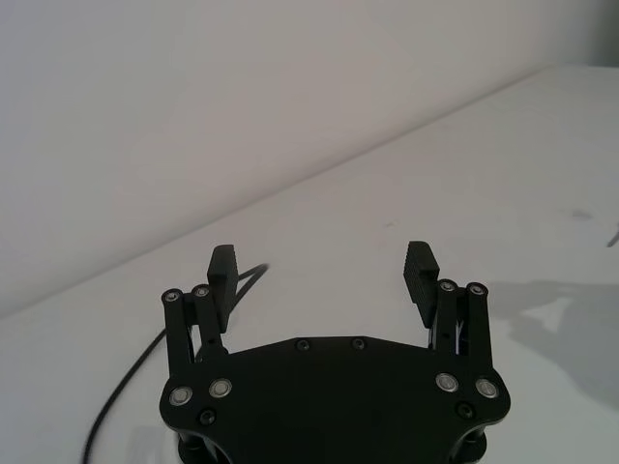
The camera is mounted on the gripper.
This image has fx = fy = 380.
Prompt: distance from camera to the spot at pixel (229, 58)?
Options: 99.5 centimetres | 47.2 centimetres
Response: 47.2 centimetres

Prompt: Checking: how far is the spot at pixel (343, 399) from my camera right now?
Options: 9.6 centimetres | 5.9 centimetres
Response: 9.6 centimetres

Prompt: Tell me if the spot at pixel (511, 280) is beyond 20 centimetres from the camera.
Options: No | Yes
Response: Yes

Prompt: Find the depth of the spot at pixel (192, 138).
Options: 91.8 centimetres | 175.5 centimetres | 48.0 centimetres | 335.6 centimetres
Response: 48.0 centimetres

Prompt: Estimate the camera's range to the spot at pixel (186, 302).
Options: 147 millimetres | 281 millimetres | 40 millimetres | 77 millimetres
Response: 147 millimetres

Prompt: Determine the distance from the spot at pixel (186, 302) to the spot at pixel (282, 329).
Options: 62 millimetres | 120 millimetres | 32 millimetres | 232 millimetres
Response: 232 millimetres

